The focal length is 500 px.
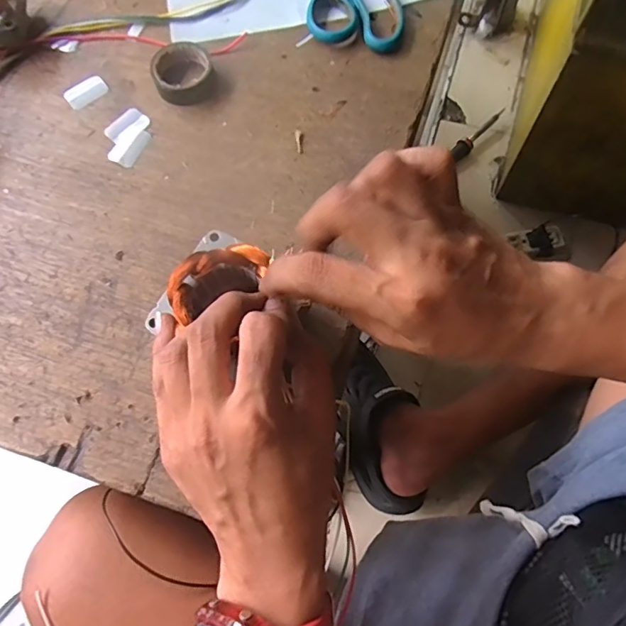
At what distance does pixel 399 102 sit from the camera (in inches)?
15.47

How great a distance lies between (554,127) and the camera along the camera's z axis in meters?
0.72

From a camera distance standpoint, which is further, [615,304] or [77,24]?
[77,24]

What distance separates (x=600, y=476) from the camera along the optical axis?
40.6 centimetres

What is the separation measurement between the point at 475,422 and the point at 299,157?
431mm

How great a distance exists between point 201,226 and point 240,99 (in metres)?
0.12

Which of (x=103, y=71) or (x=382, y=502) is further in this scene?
(x=382, y=502)

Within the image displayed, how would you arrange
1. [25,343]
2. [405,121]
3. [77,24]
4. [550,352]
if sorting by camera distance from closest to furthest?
[550,352] → [25,343] → [405,121] → [77,24]

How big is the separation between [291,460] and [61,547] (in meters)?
0.18

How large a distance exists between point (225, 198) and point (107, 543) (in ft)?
0.79

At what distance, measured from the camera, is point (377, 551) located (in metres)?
0.43

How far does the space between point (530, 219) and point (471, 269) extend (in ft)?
2.51

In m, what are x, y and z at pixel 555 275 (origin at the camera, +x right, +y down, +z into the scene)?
(0.126, -0.019, 0.261)

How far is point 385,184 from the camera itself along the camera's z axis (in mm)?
220

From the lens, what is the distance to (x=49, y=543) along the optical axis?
0.32m

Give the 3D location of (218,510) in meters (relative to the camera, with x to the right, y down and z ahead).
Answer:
(-0.047, 0.098, 0.249)

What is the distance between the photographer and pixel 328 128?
389 millimetres

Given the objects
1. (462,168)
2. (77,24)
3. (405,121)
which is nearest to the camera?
(405,121)

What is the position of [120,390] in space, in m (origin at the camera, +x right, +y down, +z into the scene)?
(-0.124, 0.050, 0.323)

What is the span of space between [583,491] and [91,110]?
494 mm

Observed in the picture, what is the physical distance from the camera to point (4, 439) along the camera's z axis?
0.31 m

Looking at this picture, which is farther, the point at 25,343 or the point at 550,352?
the point at 25,343

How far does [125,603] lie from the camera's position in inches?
11.85
